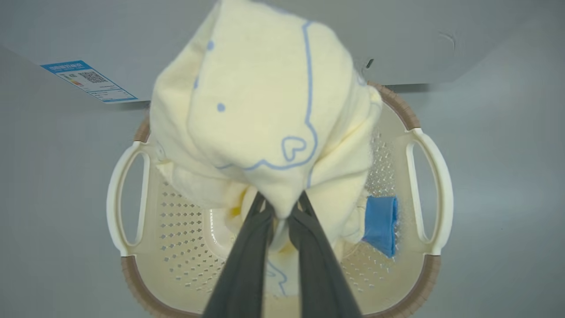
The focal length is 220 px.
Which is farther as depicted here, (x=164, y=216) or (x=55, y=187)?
(x=55, y=187)

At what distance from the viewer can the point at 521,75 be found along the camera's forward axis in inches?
14.41

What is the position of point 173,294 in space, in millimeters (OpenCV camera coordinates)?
(-94, 124, 190)

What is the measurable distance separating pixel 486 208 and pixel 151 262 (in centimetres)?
44.6

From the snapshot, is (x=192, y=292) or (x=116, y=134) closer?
(x=192, y=292)

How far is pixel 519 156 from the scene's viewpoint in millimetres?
332

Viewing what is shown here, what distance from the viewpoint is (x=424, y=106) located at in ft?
1.170

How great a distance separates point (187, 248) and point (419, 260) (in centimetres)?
23.5

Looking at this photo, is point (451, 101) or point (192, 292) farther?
point (451, 101)

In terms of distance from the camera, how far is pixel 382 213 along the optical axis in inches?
9.00

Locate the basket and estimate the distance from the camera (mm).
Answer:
(185, 212), 275 mm

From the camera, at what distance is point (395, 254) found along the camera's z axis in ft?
0.657

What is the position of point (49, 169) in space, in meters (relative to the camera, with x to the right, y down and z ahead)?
(-0.394, 0.026, 0.357)

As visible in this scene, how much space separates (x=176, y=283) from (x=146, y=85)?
0.920ft

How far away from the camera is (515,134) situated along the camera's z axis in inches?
13.41

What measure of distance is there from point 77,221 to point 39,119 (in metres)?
0.214

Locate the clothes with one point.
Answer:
(265, 88)

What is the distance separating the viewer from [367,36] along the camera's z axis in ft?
0.776

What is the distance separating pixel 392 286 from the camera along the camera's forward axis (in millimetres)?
181
